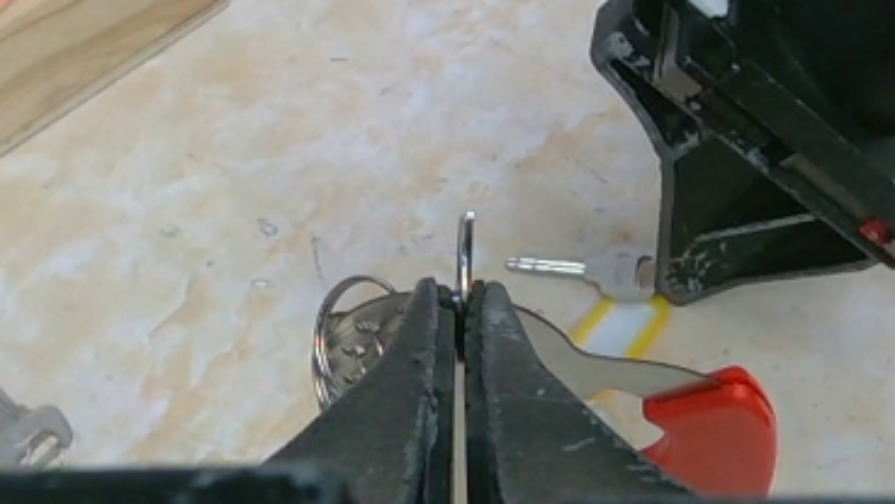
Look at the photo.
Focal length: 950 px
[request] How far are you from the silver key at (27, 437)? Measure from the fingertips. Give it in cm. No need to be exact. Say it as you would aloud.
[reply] Twenty-two centimetres
